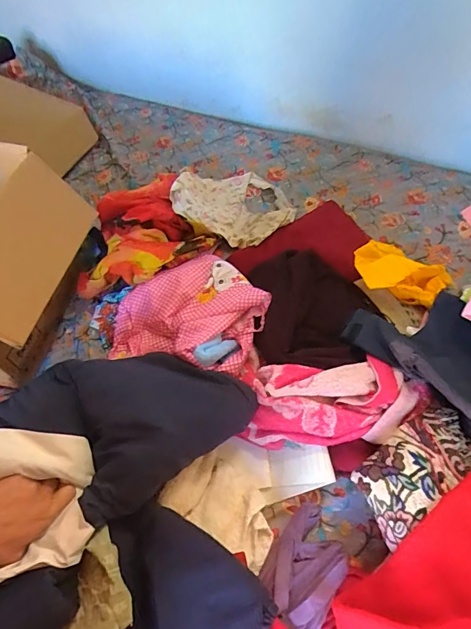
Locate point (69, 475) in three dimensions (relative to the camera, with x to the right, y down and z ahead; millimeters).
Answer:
(-213, 206, 495)

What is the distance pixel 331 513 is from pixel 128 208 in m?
0.66

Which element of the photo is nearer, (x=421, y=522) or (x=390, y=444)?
(x=421, y=522)

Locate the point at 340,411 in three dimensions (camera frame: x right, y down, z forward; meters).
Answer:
(0.148, 0.136, 0.542)

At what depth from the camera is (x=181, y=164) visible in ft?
3.30

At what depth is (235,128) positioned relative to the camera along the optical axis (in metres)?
1.11

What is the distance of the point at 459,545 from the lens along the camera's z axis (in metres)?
0.44

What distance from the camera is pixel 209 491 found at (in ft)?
1.85

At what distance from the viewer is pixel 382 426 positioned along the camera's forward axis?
1.825 feet

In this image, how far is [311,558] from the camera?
0.52m

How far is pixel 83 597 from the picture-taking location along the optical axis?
0.46 meters

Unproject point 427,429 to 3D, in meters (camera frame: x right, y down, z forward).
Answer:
(0.261, 0.157, 0.526)

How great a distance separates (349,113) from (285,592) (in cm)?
111.1

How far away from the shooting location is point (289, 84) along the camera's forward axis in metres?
1.28

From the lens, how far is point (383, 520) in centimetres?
47.9

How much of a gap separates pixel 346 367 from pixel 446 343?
0.672ft

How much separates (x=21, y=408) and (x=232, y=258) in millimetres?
464

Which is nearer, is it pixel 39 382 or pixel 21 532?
pixel 21 532

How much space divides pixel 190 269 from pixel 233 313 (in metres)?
0.14

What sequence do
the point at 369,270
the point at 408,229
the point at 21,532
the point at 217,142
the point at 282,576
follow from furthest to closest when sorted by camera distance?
the point at 217,142 > the point at 408,229 > the point at 369,270 > the point at 282,576 > the point at 21,532

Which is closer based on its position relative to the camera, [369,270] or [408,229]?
[369,270]

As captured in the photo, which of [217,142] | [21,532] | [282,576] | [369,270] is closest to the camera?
[21,532]

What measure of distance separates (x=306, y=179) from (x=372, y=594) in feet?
2.70
